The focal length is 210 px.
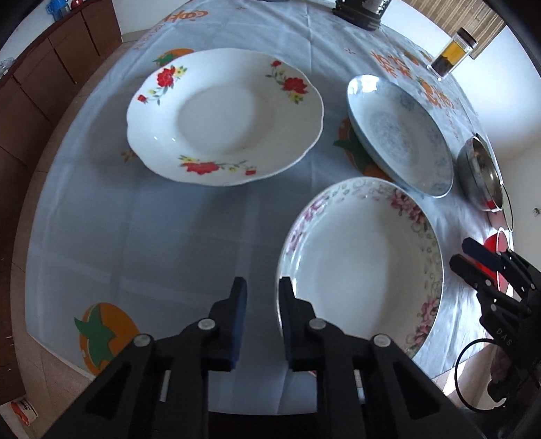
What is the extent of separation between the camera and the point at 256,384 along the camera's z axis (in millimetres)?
132

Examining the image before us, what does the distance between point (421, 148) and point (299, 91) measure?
185 mm

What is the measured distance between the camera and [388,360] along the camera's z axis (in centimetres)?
5.2

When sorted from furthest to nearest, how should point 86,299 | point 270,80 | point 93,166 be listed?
point 270,80, point 93,166, point 86,299

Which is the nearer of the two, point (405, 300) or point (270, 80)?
point (405, 300)

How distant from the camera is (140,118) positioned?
0.144 meters

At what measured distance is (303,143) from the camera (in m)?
0.161

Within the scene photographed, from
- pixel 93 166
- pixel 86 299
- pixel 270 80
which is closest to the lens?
pixel 86 299

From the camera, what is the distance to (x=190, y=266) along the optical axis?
0.148 m

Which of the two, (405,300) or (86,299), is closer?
(86,299)

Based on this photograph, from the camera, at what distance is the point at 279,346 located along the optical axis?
144mm

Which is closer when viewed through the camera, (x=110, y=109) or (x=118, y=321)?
(x=118, y=321)

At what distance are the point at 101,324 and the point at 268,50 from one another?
373 millimetres

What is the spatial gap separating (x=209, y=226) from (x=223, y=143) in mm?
74

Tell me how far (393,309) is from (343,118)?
0.209m

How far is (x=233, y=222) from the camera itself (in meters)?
0.162

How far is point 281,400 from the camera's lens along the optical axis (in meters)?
0.131

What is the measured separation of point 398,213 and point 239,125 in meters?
0.170

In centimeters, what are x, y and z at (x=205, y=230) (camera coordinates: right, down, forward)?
(-5.0, 0.8, 15.6)

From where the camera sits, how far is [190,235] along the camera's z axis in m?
0.153

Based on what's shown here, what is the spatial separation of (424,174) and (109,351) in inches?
15.01

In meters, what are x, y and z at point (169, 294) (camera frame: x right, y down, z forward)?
(-0.076, 0.056, 0.139)

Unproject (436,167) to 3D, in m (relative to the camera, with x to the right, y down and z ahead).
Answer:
(0.221, -0.072, 0.213)
